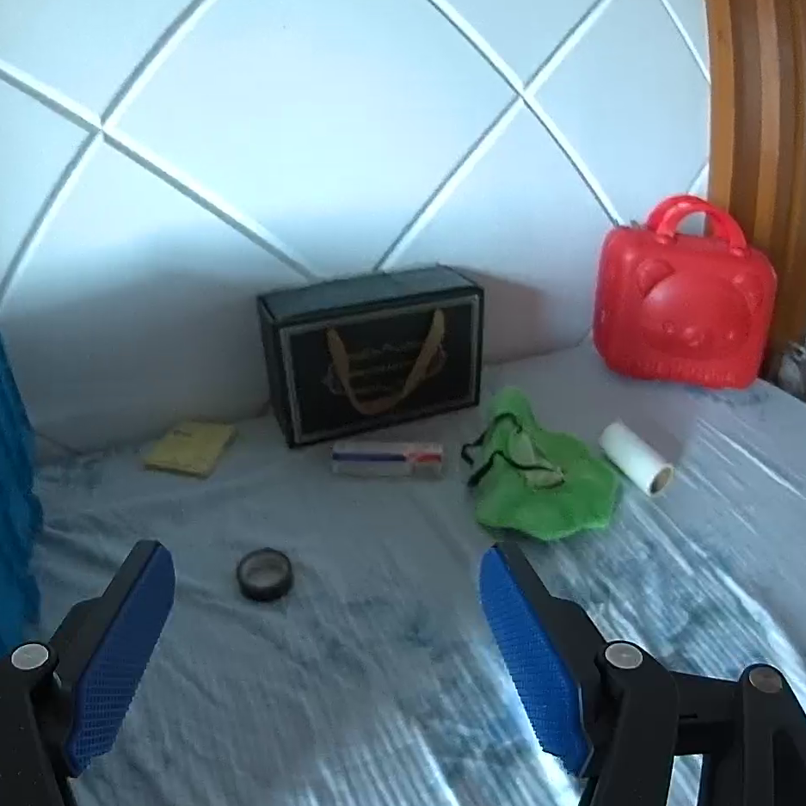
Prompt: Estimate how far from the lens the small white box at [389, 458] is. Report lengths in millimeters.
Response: The small white box at [389, 458] sits about 629 mm away.

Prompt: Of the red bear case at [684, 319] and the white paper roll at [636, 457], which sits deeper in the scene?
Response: Looks like the red bear case.

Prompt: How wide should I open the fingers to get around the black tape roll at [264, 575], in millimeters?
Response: Something like 55 mm.

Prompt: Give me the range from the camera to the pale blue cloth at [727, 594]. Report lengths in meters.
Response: It's roughly 0.402 m from the lens.

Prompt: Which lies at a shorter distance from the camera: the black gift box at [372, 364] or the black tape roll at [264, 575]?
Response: The black tape roll is closer.

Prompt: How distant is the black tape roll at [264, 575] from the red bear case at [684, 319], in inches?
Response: About 26.6 in, straight-line.

